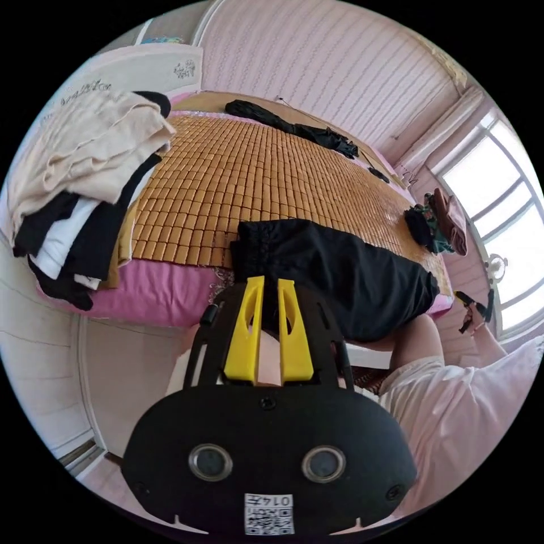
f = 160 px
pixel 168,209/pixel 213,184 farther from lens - Pixel 213,184.
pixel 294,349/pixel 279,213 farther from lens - Pixel 279,213.
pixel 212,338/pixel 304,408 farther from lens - Pixel 212,338.
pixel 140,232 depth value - 284 mm.
